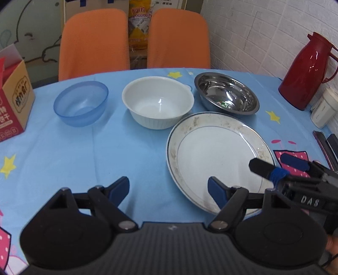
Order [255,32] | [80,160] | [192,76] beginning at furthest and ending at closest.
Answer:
[255,32] > [192,76] > [80,160]

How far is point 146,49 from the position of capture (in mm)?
993

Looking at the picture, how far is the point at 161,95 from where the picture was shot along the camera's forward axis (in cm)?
28.9

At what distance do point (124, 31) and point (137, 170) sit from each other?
2.230ft

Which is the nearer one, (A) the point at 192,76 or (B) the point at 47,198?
(B) the point at 47,198

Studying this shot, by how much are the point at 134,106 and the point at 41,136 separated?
0.601ft

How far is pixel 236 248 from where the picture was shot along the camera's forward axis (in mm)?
46

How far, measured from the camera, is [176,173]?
19.0 centimetres

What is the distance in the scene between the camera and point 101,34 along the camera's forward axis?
552 mm

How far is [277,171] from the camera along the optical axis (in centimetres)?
13.3

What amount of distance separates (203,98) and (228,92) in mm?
90

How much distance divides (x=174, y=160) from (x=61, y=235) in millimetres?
170

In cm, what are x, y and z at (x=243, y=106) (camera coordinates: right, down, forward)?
(14.7, -7.3, 30.6)

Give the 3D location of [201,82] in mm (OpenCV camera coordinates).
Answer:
(58, -122, 315)

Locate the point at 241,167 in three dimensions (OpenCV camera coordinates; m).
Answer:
(0.108, 0.043, 0.234)

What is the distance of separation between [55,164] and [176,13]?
864mm

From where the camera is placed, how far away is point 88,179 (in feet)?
0.606

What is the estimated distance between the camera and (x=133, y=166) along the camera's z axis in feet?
0.688

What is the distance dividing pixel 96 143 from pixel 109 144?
0.071ft

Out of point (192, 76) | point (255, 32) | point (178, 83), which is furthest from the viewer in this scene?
point (255, 32)

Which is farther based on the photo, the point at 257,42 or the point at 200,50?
the point at 200,50

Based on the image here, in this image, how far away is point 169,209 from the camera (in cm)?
18.2

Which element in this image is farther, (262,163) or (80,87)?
(80,87)
